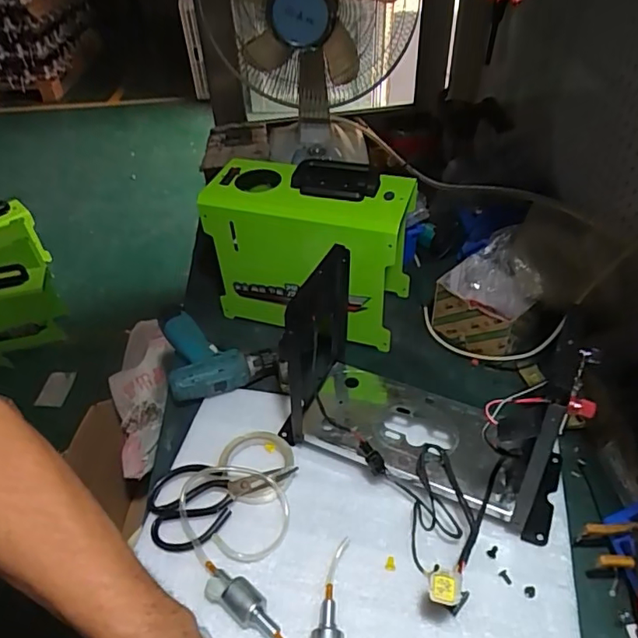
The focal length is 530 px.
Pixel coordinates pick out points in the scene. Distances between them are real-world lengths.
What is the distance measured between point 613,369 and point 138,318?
4.912 ft

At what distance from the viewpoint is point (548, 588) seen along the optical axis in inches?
23.02

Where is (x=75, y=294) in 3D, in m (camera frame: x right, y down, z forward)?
(-0.953, -0.096, 2.064)

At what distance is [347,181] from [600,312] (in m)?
0.423

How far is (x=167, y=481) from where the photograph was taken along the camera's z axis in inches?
26.18

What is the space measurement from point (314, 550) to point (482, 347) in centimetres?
40.1

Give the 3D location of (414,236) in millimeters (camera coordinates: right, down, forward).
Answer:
(180, -155, 996)

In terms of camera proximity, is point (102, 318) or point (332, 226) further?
point (102, 318)

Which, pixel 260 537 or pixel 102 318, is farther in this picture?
pixel 102 318

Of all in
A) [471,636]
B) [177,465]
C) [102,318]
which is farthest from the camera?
[102,318]

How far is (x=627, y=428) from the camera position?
61.9 centimetres

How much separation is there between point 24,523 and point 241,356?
0.462m

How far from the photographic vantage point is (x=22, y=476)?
35.1 centimetres

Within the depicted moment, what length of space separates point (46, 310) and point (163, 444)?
1.184m

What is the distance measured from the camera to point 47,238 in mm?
2481

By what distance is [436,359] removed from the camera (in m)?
0.848

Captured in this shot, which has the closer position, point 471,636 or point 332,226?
point 471,636

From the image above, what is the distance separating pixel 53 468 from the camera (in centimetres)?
37.0

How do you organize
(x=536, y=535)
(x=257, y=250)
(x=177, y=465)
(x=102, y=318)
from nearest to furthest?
(x=536, y=535), (x=177, y=465), (x=257, y=250), (x=102, y=318)

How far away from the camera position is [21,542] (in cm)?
34.4

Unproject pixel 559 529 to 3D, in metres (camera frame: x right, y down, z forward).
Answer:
(0.289, 0.253, 0.633)

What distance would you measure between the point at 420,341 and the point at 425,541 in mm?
346

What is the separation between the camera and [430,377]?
816 millimetres
